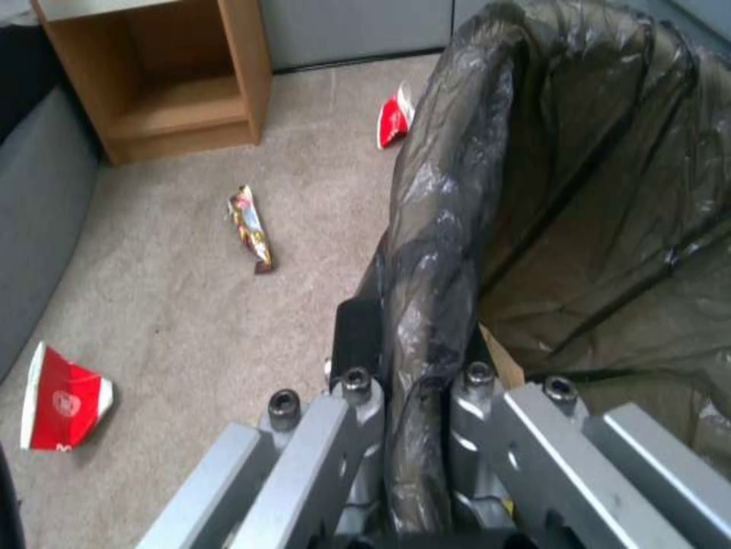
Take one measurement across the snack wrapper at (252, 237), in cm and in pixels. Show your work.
Actual size ~ 18.0 cm
Opposite edges: (237, 191), (265, 273)
Size in pixels = sqrt((265 - 237)**2 + (273 - 191)**2) = 87 px
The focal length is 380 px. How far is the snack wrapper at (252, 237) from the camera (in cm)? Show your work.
Depth = focal length * actual size / size in pixels = 380 * 18.0 / 87 = 78.6 cm
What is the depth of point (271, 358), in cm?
62.7
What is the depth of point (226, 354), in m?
0.639
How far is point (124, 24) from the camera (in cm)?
104.3
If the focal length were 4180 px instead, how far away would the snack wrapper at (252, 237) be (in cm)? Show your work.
Depth = focal length * actual size / size in pixels = 4180 * 18.0 / 87 = 864.8 cm
